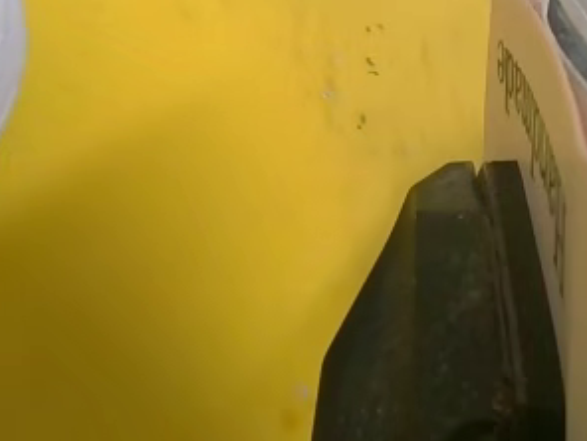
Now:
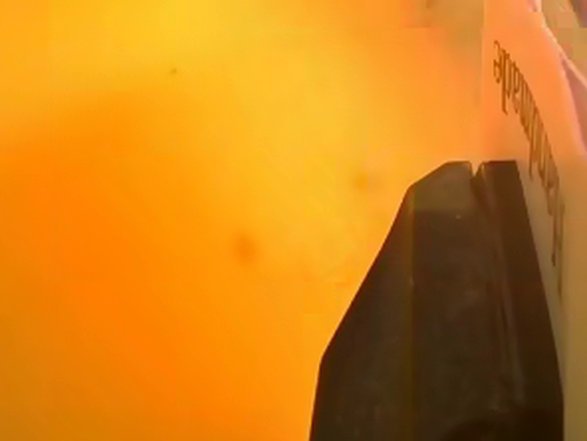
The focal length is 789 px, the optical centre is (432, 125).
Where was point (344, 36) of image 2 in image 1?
[250, 210]
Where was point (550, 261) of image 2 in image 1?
on the gripper
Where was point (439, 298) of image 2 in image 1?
on the gripper
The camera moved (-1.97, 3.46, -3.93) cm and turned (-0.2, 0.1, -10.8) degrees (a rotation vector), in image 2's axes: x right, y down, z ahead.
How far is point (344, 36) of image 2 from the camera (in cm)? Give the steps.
Same point in image 1: (250, 210)
Lens distortion: small
Corrected for the turn = (250, 210) rotated by (0.2, -0.1, 10.8) degrees = (236, 172)
Disparity in y = 172 - 36 = 136 px
Pixels from centre = 172 - 125 = 47 px
Depth = (focal length * move down - pixels from centre * move ahead) / disparity = (789 * 3.46 - 47 * (-3.93)) / 136 = (2729.94 - (-184.71)) / 136 = 2914.65 / 136 = 21.4 cm
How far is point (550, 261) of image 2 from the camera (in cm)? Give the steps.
Same point in image 1: it moves with the camera, so can't triangulate
Estimated depth ≈ 6.5 cm
